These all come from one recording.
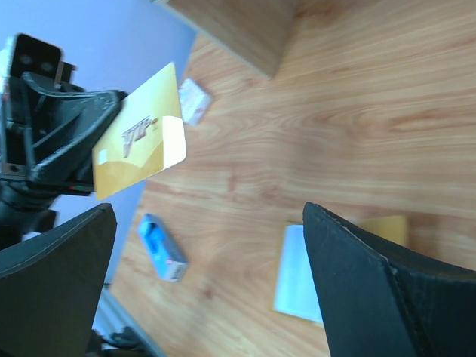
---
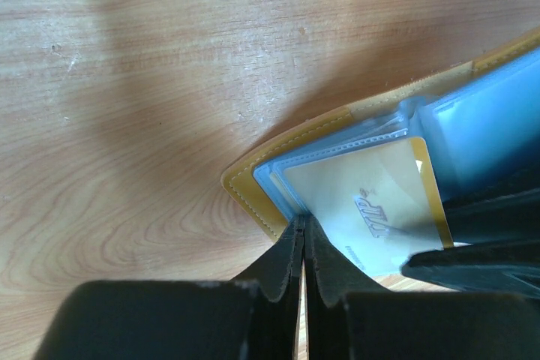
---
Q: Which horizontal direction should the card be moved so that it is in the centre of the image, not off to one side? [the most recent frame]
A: left
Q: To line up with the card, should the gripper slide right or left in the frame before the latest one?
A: left
